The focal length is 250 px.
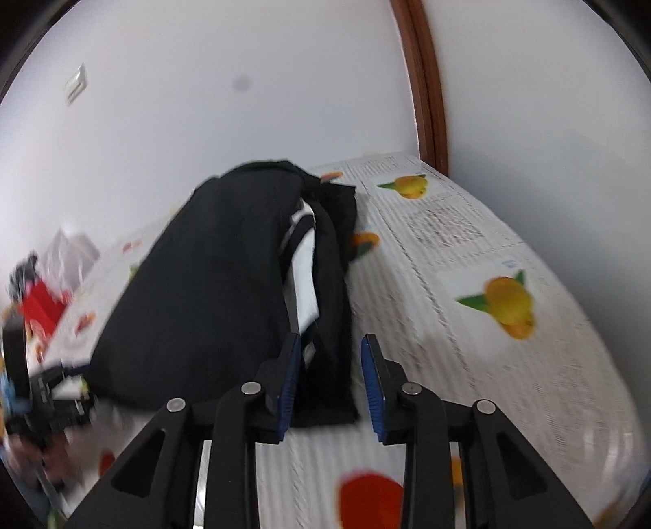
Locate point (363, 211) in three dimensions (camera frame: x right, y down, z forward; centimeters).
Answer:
(4.8, -9.3, 35.2)

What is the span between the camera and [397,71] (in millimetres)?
400

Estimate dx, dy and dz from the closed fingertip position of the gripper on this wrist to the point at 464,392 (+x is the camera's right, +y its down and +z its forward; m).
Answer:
(0.097, 0.048, 0.023)

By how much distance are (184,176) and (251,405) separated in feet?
1.941

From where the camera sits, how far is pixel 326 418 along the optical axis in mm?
146

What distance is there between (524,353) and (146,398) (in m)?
0.331

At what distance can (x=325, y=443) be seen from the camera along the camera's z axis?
0.138 m

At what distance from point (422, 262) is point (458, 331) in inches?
3.66

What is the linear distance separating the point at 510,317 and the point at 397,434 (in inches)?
7.33

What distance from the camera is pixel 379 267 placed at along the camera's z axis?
0.262m

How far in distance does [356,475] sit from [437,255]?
0.751 ft

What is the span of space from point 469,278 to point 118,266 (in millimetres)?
655

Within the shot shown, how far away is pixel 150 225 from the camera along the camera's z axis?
0.540 m

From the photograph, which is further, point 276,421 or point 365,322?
point 365,322

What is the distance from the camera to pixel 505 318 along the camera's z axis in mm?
184

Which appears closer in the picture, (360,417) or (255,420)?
(255,420)

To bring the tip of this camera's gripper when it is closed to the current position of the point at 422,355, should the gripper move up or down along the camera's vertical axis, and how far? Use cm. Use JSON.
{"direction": "down", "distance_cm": 2.6}

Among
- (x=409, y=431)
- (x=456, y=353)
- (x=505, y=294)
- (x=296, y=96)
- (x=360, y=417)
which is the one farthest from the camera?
(x=296, y=96)

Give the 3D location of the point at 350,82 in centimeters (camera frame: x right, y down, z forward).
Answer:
(4.3, -40.8, 41.4)

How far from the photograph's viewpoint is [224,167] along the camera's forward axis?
1.625 feet

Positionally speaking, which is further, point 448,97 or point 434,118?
point 434,118

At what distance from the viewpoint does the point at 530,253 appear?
0.763 feet

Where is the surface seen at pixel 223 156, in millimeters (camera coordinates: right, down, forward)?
(-237, -267, 478)

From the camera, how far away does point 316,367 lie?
147 mm

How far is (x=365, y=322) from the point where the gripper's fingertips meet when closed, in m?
0.089

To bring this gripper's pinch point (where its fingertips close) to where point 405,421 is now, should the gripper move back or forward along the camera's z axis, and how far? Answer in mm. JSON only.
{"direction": "back", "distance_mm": 62}

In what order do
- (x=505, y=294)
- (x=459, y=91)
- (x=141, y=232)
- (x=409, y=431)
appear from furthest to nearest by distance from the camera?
(x=141, y=232)
(x=459, y=91)
(x=505, y=294)
(x=409, y=431)
